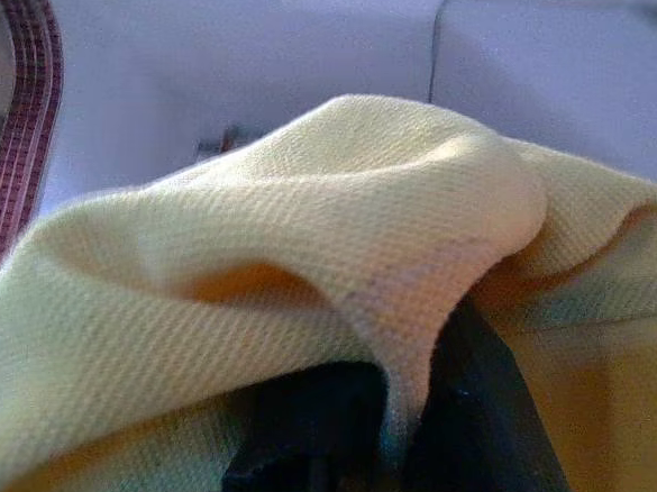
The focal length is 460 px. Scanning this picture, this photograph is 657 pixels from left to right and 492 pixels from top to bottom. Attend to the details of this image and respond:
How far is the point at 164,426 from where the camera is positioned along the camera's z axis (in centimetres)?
6.6

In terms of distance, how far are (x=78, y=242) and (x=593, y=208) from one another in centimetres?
8.0

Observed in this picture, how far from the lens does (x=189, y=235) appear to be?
58 mm

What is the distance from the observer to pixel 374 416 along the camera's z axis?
0.200 ft

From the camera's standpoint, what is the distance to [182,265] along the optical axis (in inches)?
2.31

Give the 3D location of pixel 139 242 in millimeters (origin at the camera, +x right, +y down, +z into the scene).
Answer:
(-25, -1, 61)

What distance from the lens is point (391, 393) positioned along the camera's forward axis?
2.30 inches

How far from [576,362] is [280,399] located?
6.2 cm

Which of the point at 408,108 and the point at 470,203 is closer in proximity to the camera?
the point at 470,203

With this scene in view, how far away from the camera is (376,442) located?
64 mm

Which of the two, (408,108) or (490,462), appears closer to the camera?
(490,462)

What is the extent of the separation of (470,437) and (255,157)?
0.211 ft

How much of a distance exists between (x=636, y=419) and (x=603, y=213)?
4.2cm

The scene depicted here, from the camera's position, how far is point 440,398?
2.38 inches

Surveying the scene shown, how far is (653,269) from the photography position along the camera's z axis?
0.081 metres

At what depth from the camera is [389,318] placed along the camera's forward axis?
0.053 meters

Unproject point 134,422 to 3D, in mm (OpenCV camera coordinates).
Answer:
(-25, 22, 58)

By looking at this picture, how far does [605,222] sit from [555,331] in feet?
0.082

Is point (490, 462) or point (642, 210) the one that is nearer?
point (490, 462)

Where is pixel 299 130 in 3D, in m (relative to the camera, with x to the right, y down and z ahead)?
(-0.006, -0.023, 0.092)

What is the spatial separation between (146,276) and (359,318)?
29 millimetres
